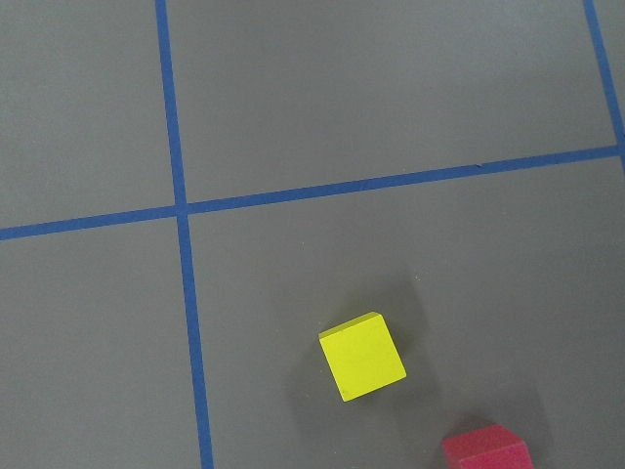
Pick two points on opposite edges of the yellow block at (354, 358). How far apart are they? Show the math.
True size ≈ 5.0 cm
Endpoints: (330, 368), (393, 342)
Size in the image = √((393 − 330)² + (368 − 342)²) = 68 px
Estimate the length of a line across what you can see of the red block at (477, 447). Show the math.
True size ≈ 6.2 cm
Endpoints: (443, 447), (526, 447)
Size in the image = 526 − 443 = 83 px
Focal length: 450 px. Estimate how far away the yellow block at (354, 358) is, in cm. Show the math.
Distance = focal length × true size / size in the image = 450 × 5.0 / 68 = 33.1 cm
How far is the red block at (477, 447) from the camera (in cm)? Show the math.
Distance = focal length × true size / size in the image = 450 × 6.2 / 83 = 33.6 cm
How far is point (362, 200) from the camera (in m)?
0.40
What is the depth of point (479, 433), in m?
0.37
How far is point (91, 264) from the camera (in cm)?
39.3
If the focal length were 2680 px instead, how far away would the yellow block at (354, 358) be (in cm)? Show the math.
Distance = focal length × true size / size in the image = 2680 × 5.0 / 68 = 197.1 cm
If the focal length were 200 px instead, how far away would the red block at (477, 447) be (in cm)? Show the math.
Distance = focal length × true size / size in the image = 200 × 6.2 / 83 = 14.9 cm
